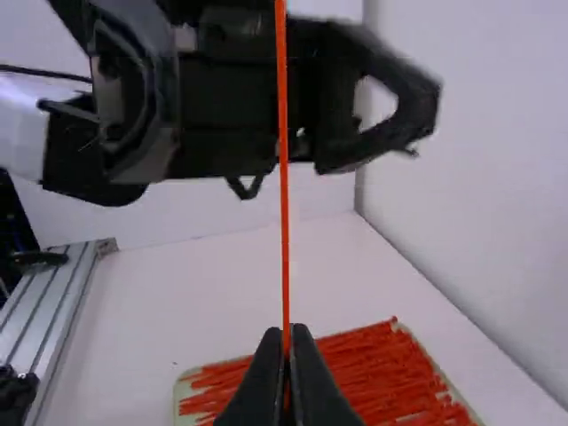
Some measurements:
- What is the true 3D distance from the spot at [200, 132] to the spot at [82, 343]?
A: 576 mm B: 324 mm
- A
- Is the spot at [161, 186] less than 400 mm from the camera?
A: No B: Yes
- A
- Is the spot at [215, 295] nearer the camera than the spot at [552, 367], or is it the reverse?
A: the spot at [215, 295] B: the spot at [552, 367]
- B
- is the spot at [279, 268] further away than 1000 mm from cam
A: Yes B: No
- B
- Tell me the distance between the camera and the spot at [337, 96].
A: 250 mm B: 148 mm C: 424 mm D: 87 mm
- B
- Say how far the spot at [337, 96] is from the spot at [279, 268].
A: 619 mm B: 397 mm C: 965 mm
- A
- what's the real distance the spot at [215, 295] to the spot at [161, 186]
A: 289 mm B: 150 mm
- A
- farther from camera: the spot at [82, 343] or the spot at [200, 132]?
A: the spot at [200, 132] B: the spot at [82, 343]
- B
